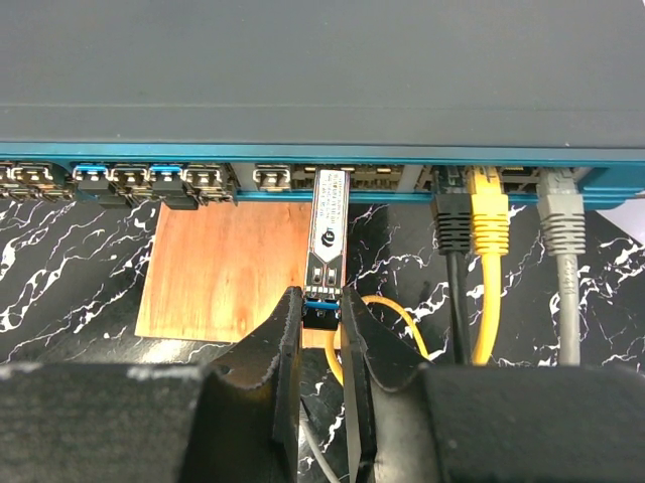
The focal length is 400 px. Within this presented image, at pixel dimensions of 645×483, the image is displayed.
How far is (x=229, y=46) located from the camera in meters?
0.16

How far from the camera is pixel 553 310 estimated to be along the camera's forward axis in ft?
1.47

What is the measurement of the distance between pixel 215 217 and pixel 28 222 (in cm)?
22.8

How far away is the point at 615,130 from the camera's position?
0.14m

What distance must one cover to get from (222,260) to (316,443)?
22.0cm

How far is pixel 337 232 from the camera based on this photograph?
0.14 meters

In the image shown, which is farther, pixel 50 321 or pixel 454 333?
pixel 50 321

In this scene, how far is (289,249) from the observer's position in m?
0.45

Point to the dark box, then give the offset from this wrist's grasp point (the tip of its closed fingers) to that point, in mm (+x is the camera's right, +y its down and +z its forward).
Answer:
(323, 70), offset (0, -87, 3)

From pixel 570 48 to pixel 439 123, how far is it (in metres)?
0.07

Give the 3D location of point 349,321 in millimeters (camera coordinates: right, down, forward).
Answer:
(6, 21, 108)

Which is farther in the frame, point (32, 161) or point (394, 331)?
point (394, 331)

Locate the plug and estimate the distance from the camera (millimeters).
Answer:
(328, 231), 137 millimeters

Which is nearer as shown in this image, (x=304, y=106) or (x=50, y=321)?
(x=304, y=106)

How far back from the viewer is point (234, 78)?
0.15 metres

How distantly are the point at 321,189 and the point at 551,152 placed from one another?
0.273 ft

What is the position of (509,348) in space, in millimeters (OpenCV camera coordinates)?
(203, 114, 435)

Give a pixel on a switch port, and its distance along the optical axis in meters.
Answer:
(375, 179), 0.165 meters

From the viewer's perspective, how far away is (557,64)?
0.496 ft

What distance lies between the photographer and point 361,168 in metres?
0.16
